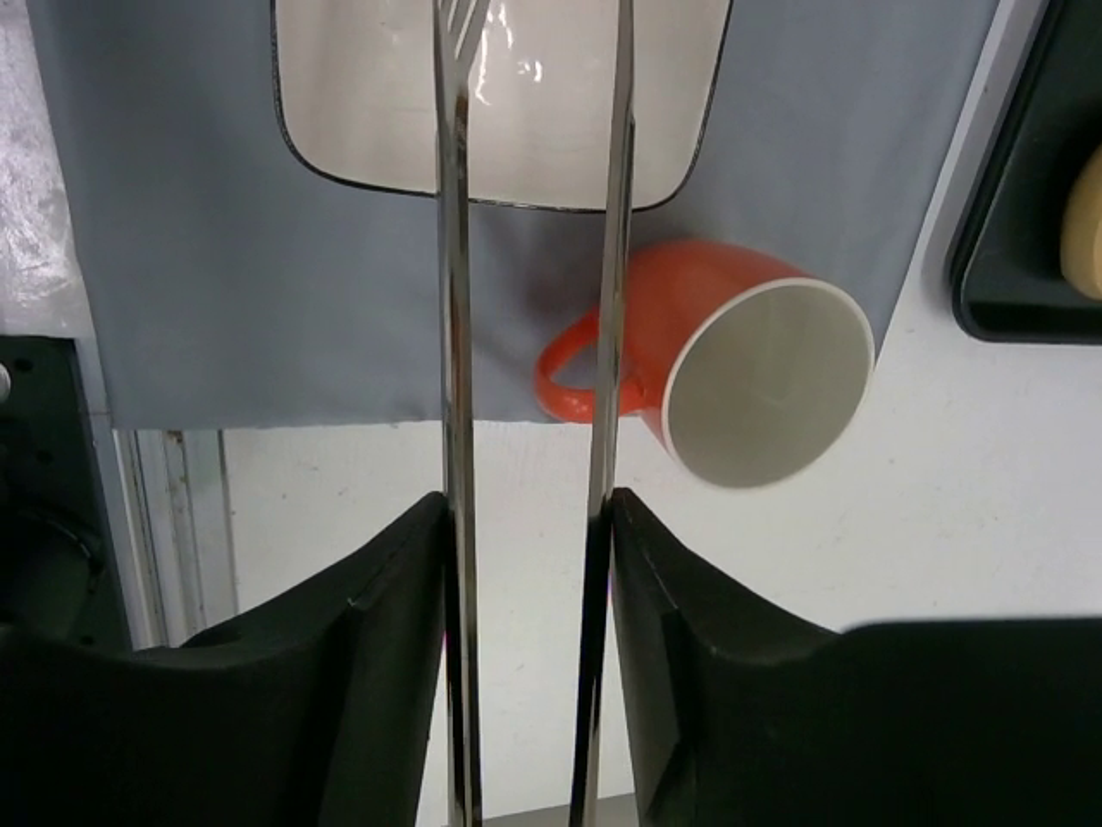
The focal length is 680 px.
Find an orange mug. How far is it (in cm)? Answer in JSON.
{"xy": [748, 354], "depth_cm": 28.4}
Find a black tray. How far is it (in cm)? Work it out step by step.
Position in the image: (1011, 293)
Opposite edges: (1026, 61), (1026, 340)
Apparent size = 340 - 61 = 279 px
Physical size ≈ 14.1 cm
Depth = focal length · physical size / apparent size = 680 · 14.1 / 279 = 34.4 cm
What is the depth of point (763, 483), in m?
0.25
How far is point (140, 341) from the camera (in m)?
0.27
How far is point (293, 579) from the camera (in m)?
0.34
